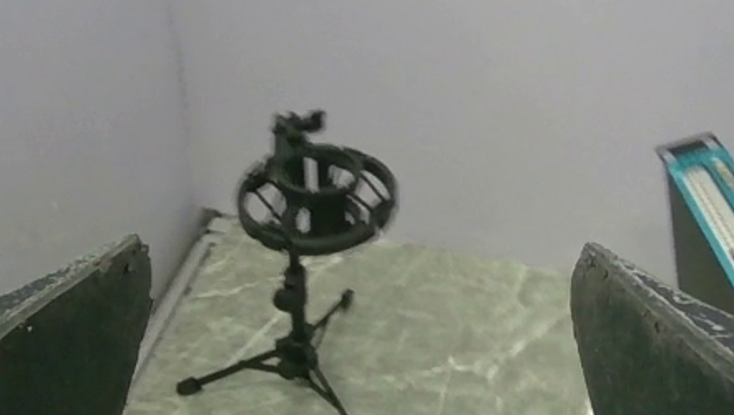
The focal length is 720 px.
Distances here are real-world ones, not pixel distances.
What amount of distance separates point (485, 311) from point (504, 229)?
0.311ft

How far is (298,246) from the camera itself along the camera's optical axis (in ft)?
1.280

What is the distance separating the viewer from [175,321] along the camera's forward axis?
748 mm

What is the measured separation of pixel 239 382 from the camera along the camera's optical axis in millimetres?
695

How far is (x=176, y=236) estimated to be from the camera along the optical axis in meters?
0.837

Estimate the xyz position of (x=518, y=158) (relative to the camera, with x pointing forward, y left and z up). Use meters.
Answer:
(0.734, -0.157, 0.051)

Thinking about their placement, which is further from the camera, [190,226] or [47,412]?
[190,226]

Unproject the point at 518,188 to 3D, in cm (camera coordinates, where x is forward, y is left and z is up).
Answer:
(75.8, -16.2, 2.1)

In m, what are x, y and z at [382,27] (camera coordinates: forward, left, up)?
(0.677, -0.016, 0.172)

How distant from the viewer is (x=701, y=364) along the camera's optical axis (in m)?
0.088

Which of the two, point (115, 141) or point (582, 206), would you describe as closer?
point (115, 141)

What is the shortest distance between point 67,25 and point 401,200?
394 mm

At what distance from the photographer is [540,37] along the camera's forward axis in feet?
2.117

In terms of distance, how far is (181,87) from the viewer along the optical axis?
0.779 meters

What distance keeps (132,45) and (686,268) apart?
51.0 cm

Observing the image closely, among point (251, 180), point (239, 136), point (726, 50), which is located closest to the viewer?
point (251, 180)

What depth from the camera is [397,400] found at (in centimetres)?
68.4

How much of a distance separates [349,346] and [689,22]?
0.440m

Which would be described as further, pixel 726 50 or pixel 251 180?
pixel 726 50

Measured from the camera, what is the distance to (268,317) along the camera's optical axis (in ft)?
2.469

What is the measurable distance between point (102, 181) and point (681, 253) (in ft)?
1.607

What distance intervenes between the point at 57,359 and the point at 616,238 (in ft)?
2.404

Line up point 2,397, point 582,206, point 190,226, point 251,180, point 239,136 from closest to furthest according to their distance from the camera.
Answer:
1. point 2,397
2. point 251,180
3. point 582,206
4. point 239,136
5. point 190,226
